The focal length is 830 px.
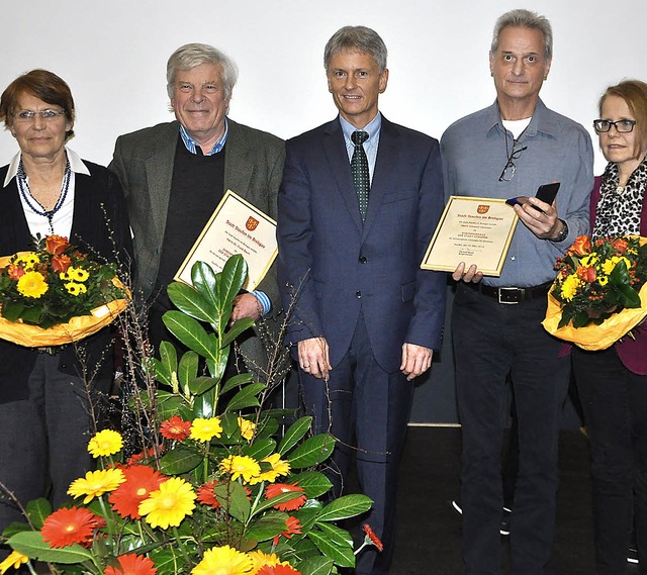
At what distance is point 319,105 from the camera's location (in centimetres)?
485

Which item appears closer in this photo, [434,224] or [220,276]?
[220,276]

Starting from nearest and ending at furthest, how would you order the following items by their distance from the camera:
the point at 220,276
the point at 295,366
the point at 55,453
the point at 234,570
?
the point at 234,570 → the point at 220,276 → the point at 55,453 → the point at 295,366

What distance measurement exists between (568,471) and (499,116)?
2330mm

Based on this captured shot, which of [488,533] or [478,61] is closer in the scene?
[488,533]

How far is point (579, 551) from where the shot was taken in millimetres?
3730

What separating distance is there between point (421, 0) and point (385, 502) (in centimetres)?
289

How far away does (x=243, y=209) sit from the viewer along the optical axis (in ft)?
10.4

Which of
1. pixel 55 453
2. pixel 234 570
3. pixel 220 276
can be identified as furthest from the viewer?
pixel 55 453

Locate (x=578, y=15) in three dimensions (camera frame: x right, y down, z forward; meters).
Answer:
(1.46, -1.55, 4.75)

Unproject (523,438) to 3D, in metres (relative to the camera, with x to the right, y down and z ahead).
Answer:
(0.78, 0.59, 3.24)

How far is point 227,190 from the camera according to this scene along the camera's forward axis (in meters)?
3.17

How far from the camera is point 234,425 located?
141 centimetres

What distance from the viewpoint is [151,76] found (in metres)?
4.70

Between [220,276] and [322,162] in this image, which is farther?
[322,162]

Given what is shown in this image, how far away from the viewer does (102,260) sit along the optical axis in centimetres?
284

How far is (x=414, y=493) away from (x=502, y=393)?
1.35 metres

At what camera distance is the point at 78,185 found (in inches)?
122

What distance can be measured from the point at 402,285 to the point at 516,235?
1.58 feet

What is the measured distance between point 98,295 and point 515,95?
1716 millimetres

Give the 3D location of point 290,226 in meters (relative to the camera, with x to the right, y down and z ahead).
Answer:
(-0.12, -0.23, 3.12)

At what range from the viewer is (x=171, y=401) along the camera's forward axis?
1486 mm

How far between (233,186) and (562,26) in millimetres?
2519
